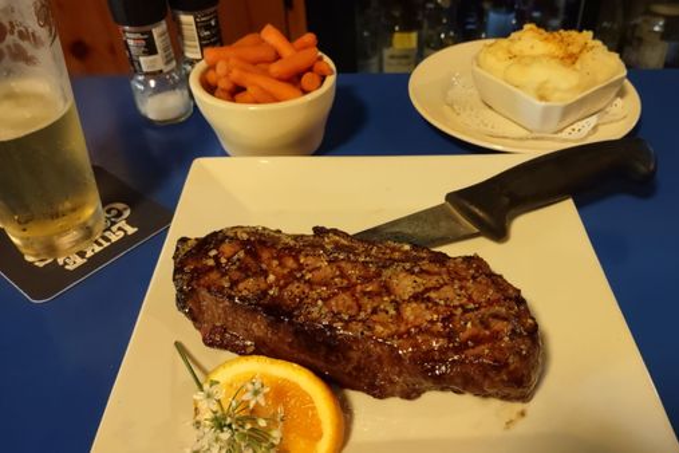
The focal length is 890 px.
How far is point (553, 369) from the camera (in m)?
0.45
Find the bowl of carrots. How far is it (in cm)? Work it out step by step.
Pixel: (265, 93)
Edges: (190, 87), (334, 98)
Size in the image = sqrt((334 - 190)^2 + (98 - 87)^2) = 144 px
Actual size ≈ 9.2 cm
Depth = focal length * actual size / size in the image = 890 * 9.2 / 144 = 56.9 cm
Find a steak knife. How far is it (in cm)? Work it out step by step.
Pixel: (521, 192)
Edges: (358, 237), (650, 149)
Size in the image = sqrt((650 - 358)^2 + (237 - 149)^2) = 305 px
Actual size ≈ 17.9 cm
Depth = focal length * actual size / size in the image = 890 * 17.9 / 305 = 52.2 cm
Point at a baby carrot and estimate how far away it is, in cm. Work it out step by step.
Pixel: (240, 54)
Edges: (204, 54), (275, 52)
Size in the image = sqrt((275 - 204)^2 + (54 - 52)^2) = 71 px
Actual size ≈ 4.6 cm
Depth = focal length * actual size / size in the image = 890 * 4.6 / 71 = 57.7 cm
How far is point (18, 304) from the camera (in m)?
0.50
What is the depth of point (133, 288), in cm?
50.8
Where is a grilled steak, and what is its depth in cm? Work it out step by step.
Pixel: (360, 310)
Edges: (176, 272), (540, 347)
Size in the image = sqrt((540 - 176)^2 + (347 - 272)^2) = 372 px
Actual size ≈ 18.4 cm
Depth = focal length * actual size / size in the image = 890 * 18.4 / 372 = 44.0 cm
